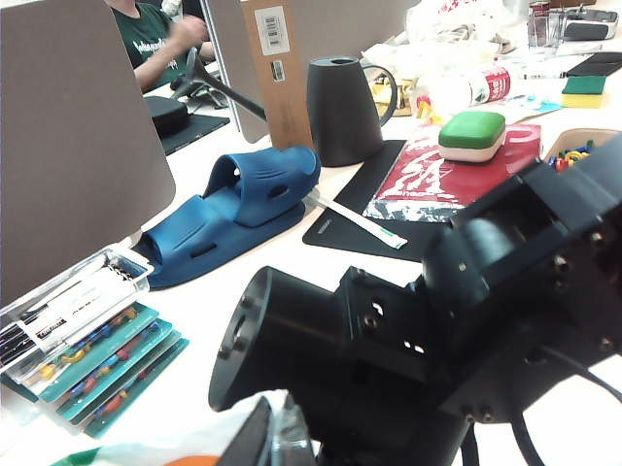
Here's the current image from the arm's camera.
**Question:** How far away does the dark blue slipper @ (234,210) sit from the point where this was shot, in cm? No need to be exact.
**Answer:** Approximately 61 cm.

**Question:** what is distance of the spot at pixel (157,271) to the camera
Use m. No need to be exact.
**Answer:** About 0.58 m from the camera.

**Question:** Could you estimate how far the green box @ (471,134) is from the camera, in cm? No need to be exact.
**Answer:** 68 cm.

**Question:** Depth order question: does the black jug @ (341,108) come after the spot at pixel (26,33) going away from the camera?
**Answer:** Yes.

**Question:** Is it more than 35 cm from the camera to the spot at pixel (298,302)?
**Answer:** No.

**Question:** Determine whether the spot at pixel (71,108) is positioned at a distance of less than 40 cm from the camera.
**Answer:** No.

